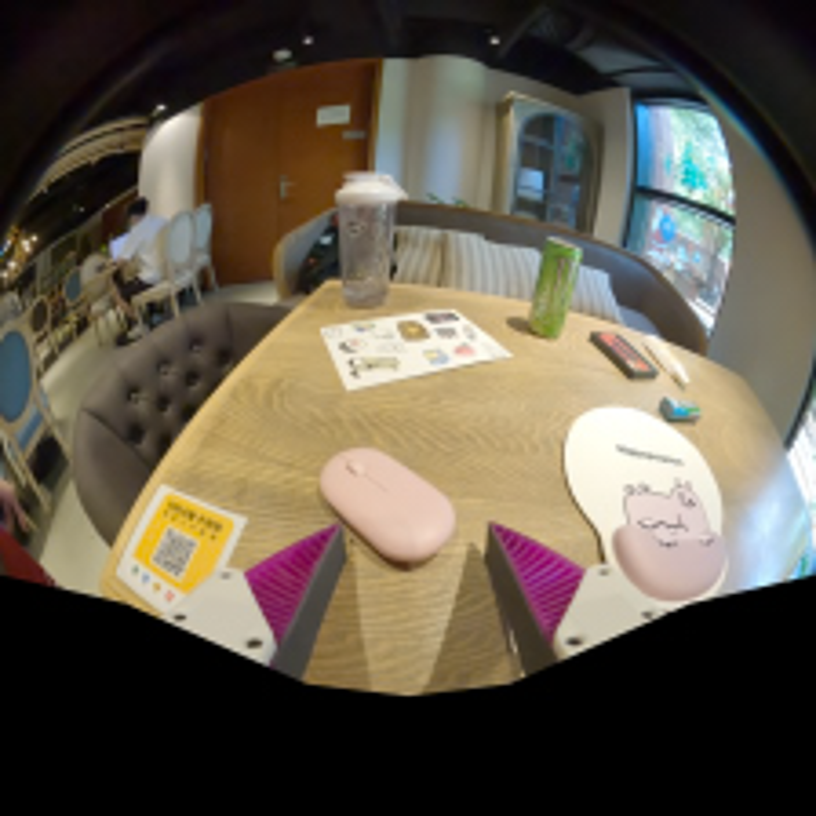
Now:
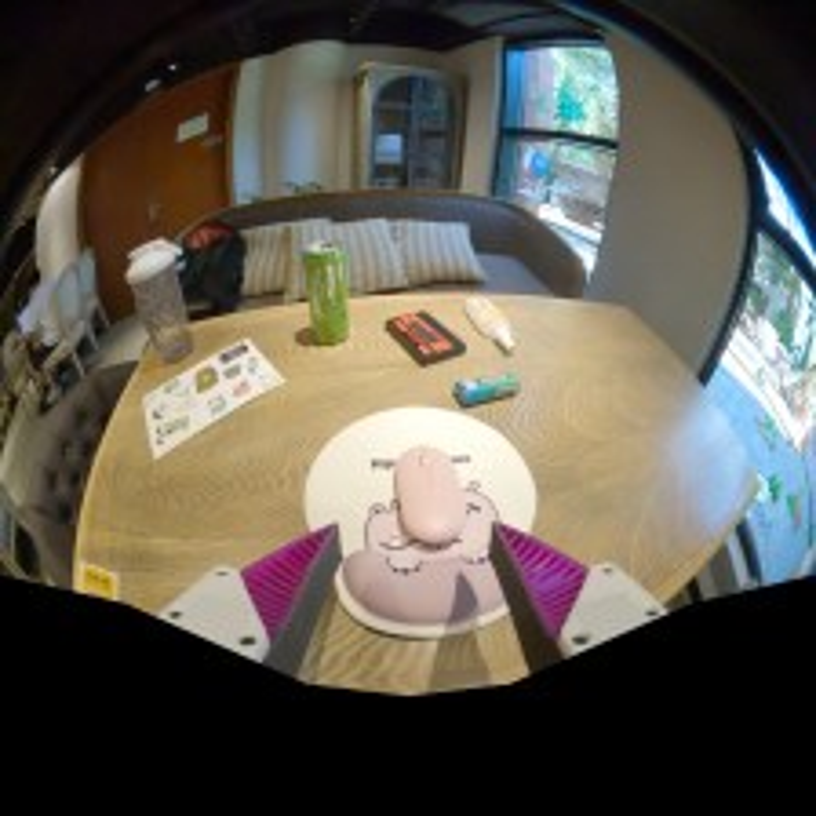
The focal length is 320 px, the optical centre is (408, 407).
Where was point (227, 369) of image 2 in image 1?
[439, 329]
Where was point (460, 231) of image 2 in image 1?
[604, 279]
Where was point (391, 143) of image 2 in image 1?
[533, 179]
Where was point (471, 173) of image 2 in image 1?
[605, 224]
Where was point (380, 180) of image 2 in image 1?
[521, 213]
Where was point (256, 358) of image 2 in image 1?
[471, 328]
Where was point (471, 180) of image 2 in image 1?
[604, 232]
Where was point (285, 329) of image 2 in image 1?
[492, 313]
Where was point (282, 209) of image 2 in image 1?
[438, 215]
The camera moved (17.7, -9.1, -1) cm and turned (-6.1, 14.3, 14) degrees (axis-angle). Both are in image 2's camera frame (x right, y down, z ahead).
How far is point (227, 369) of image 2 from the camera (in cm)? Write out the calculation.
Same point in image 1: (439, 329)
Lens distortion: too large to triangulate
Depth ≈ 42.7 cm
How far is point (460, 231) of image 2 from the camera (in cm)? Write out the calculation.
Same point in image 1: (604, 279)
Lens distortion: too large to triangulate
Depth ≈ 129.4 cm
